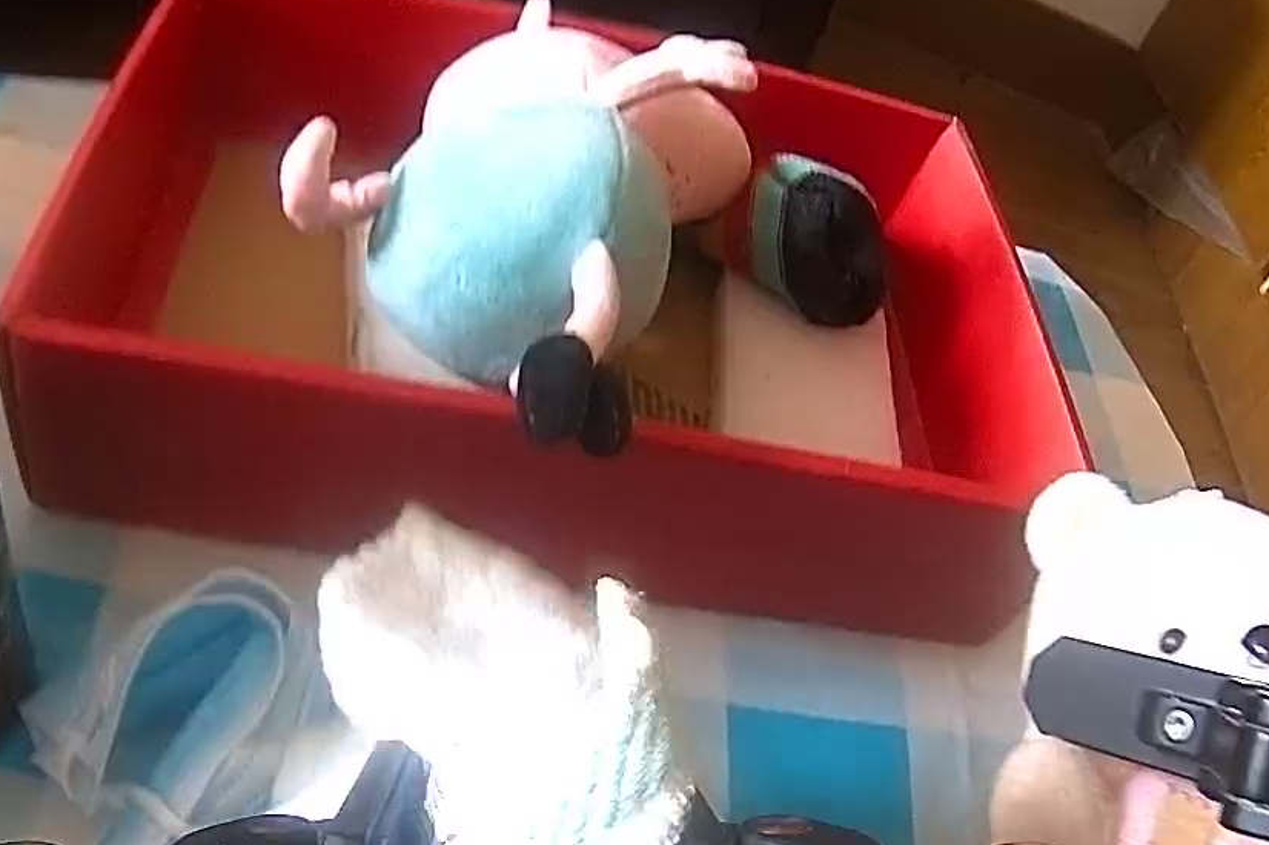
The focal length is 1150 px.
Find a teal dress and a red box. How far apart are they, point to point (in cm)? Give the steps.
Teal dress: pixel (480, 232), depth ≈ 25.3 cm
Red box: pixel (139, 426), depth ≈ 25.6 cm
Difference across the image ≈ 9.0 cm
Depth difference = 25.6 − 25.3 = 0.3 cm
Distance = √(difference across the image² + depth difference²) = √(9.0² + 0.3²) = 9.0 cm
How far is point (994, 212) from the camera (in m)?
0.35
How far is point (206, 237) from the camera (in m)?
0.35
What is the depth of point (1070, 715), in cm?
18.5
